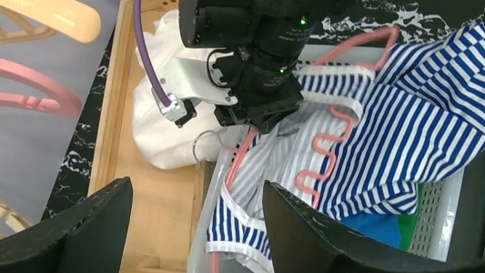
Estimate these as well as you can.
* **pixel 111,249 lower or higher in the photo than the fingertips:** lower
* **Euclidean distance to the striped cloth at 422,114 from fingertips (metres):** 0.32
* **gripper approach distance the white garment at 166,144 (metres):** 0.29
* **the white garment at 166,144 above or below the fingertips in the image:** above
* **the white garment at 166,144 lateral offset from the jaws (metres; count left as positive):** 0.06
